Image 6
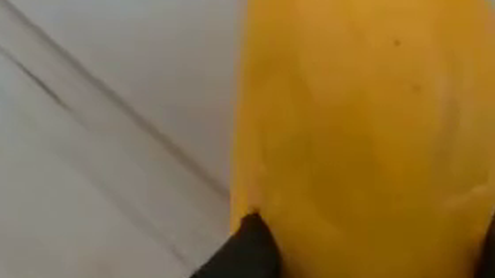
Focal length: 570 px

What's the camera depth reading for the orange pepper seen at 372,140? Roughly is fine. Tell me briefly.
Maybe 9 cm.

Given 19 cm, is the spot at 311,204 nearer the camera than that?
Yes.

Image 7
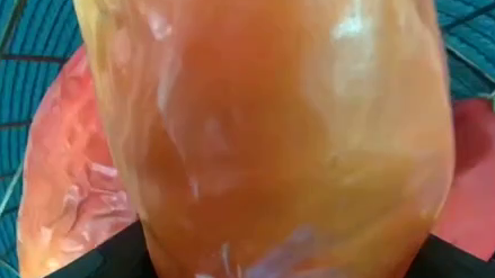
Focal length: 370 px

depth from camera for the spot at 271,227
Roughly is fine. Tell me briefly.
6 cm from the camera.

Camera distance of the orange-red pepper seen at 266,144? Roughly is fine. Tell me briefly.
Somewhere near 6 cm.

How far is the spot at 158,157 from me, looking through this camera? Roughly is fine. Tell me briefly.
About 6 cm from the camera.

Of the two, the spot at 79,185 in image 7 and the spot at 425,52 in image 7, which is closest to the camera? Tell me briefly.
The spot at 425,52 in image 7 sits closer.

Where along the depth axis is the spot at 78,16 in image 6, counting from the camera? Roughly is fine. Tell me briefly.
13 cm, roughly.

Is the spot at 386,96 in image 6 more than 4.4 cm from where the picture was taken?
Yes.

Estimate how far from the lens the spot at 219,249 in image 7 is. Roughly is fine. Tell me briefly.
That's 7 cm.

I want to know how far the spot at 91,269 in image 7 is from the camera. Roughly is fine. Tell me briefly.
It's about 6 cm away.

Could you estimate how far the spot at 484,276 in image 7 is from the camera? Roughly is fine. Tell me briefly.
I'd estimate 6 cm.

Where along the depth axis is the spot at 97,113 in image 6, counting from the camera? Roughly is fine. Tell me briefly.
Close to 13 cm.

